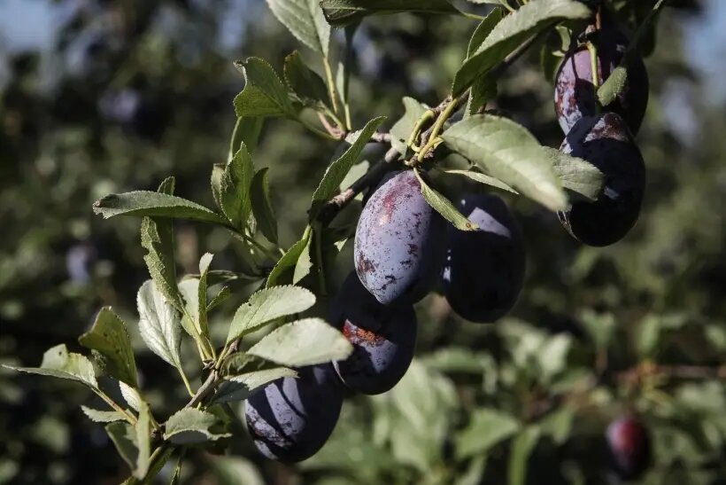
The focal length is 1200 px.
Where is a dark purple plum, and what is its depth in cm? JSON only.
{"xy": [398, 243], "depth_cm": 40.6}
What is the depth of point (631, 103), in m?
0.433
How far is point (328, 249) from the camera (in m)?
0.440
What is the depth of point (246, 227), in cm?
44.8
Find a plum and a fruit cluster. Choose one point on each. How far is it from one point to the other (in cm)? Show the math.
Plum: pixel (618, 180), depth ≈ 40.4 cm
Fruit cluster: pixel (461, 261), depth ≈ 44.4 cm
Offset across the image ≈ 5.7 cm
Depth offset = 44.4 − 40.4 = 4.0 cm
Total distance = √(offset across the image² + depth offset²) = √(5.7² + 4.0²) = 7.0 cm
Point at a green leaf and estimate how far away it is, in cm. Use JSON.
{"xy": [153, 207], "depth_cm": 40.5}
